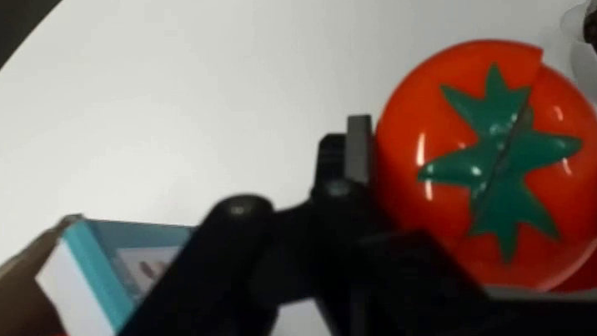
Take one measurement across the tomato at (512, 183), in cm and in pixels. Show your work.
Physical span ≈ 6.1 cm
Edge pixels: (411, 71), (583, 262)
Span in the image = √((583 - 411)² + (262 - 71)²) = 257 px
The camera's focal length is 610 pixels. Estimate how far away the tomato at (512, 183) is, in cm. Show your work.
Distance = focal length × physical span / span in the image = 610 × 6.1 / 257 = 14.5 cm
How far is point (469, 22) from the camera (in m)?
0.432
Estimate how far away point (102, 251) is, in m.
0.274
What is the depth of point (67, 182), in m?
0.452
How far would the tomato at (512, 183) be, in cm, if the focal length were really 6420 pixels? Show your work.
Distance = focal length × physical span / span in the image = 6420 × 6.1 / 257 = 152.4 cm
